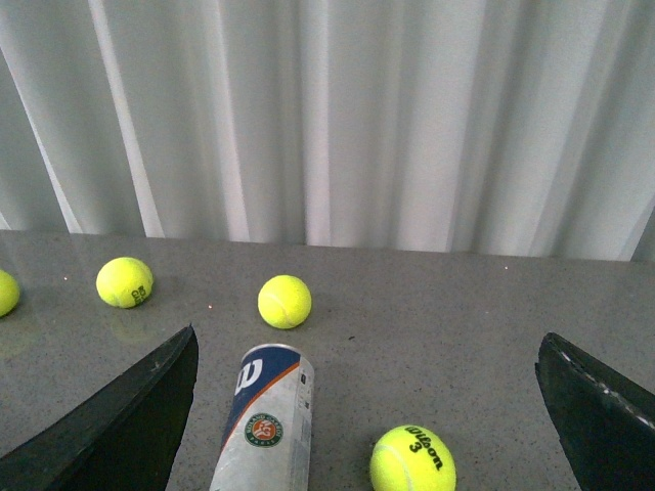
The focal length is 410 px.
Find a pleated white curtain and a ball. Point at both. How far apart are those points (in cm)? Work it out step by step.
Pleated white curtain: at (409, 123), depth ≈ 61.7 cm
Ball: at (285, 301), depth ≈ 50.0 cm
Gap across the image ≈ 31.0 cm
Depth gap = 61.7 − 50.0 = 11.7 cm
Distance = √(gap across the image² + depth gap²) = √(31.0² + 11.7²) = 33.1 cm
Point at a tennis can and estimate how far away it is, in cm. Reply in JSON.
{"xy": [267, 423], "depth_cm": 32.8}
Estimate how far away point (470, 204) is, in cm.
69.0
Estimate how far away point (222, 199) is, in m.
0.713
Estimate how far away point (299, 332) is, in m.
0.524
